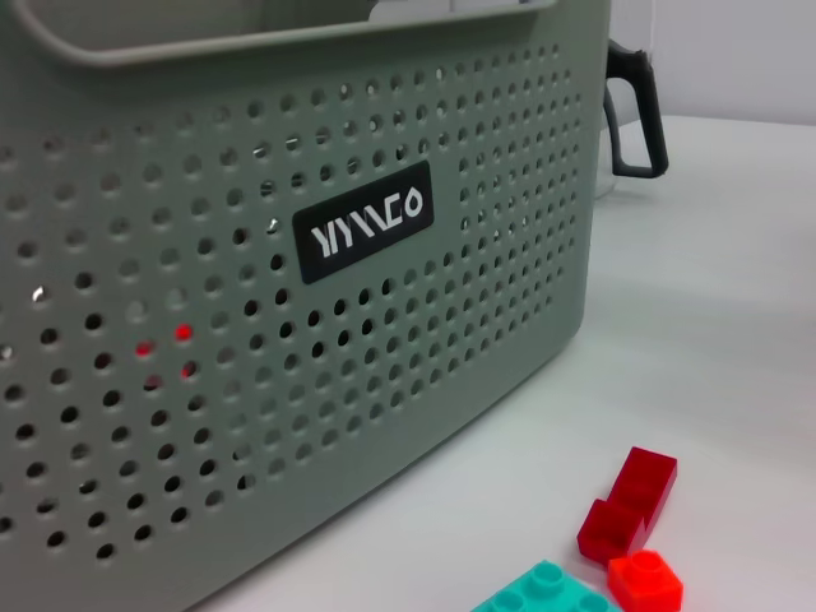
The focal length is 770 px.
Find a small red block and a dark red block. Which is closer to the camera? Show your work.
Small red block: pixel (644, 585), depth ≈ 21.9 cm
Dark red block: pixel (647, 477), depth ≈ 26.0 cm
Depths: 21.9 < 26.0
Closer: small red block
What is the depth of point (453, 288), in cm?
27.2
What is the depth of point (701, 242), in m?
0.505
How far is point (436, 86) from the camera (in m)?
0.240
